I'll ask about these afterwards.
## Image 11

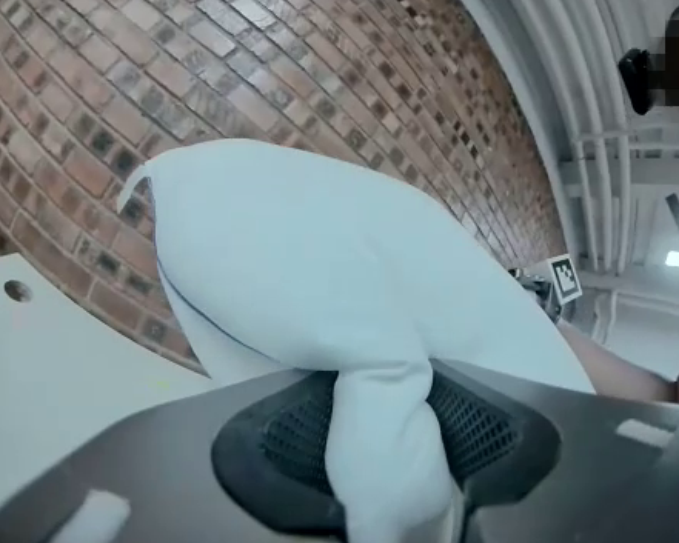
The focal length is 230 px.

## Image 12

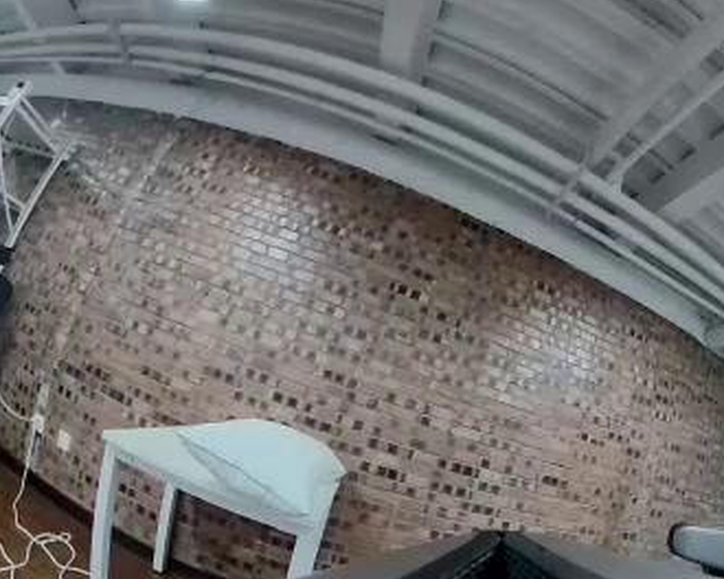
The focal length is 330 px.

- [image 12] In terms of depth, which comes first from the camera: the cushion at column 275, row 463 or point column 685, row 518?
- the cushion at column 275, row 463
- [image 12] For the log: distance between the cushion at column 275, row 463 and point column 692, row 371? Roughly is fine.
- 104 inches
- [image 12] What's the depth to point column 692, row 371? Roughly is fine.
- 60 inches
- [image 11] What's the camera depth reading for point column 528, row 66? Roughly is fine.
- 32 inches
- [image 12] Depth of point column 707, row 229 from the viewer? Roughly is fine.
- 57 inches
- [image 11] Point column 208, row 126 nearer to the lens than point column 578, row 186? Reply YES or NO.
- YES
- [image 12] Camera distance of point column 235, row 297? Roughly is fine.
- 71 inches
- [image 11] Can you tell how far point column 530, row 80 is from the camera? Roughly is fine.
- 32 inches
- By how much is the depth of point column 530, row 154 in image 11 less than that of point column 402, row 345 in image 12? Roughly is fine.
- 30 inches
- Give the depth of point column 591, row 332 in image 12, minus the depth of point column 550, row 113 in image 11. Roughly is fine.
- 27 inches
